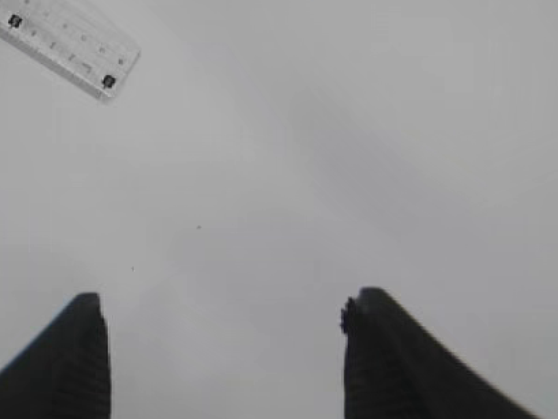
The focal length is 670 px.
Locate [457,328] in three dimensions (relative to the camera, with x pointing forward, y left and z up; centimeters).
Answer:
(31.0, -7.9, -5.2)

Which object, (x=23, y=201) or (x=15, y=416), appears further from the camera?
(x=23, y=201)

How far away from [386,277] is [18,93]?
7.56 inches

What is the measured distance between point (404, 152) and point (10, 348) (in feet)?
0.685

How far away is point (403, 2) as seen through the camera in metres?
0.296

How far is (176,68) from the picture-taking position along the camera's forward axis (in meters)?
0.304

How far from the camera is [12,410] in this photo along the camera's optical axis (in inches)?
3.13

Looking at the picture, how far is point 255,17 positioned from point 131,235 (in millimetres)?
117

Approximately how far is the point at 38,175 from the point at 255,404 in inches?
5.85

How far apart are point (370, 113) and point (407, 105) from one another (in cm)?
1.6

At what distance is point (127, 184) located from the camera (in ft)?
1.020

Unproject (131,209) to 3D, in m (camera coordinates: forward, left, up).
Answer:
(0.312, 0.069, 0.000)

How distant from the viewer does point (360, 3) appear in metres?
0.297

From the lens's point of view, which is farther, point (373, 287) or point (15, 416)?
point (373, 287)

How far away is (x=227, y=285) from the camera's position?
0.314 m

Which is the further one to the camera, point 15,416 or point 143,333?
point 143,333

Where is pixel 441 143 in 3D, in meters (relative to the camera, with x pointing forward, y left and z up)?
(0.301, -0.071, 0.029)

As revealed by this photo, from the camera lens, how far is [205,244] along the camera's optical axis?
0.312 metres

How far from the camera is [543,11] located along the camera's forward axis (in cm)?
29.3

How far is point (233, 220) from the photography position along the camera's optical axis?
12.21 inches

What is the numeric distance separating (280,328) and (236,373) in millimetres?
30
